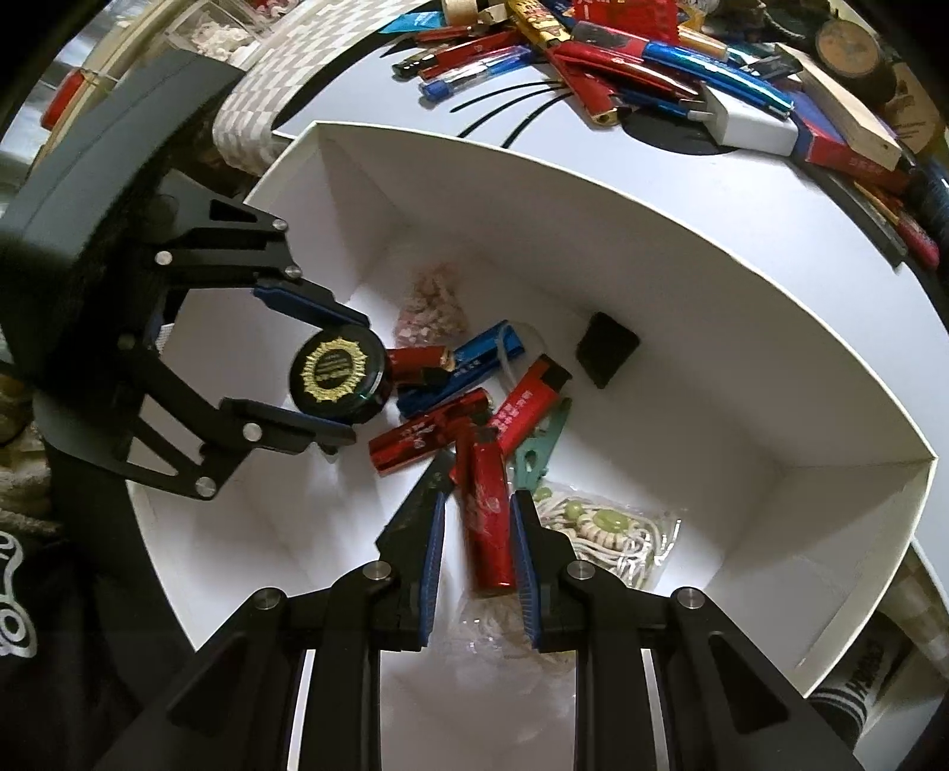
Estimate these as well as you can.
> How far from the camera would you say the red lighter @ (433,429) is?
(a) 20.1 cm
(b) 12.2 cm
(a)
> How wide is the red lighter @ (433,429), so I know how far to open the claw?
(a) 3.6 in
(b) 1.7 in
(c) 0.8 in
(c)
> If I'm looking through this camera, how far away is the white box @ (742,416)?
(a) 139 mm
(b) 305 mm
(a)
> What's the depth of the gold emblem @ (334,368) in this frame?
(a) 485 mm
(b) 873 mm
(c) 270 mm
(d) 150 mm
(d)
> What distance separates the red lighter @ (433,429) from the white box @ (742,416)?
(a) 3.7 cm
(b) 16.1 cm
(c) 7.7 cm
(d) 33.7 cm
(b)
